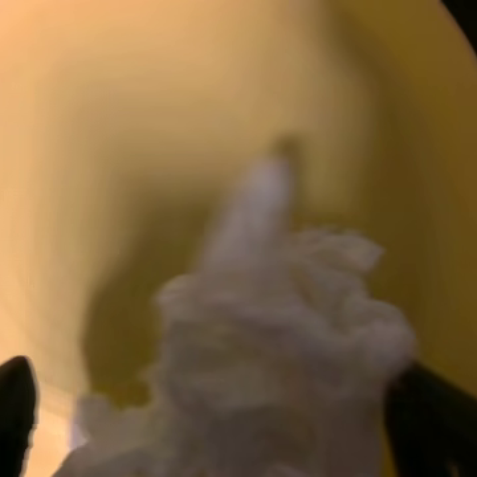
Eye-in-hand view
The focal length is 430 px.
The remaining forward travel before the fingers are even with the yellow plate at <23, 137> is 5 cm.
The side of the gripper that the yellow plate at <23, 137> is on is the left.
The up/down move of the end effector in its own frame that lines it up with the yellow plate at <23, 137> is 5 cm up.
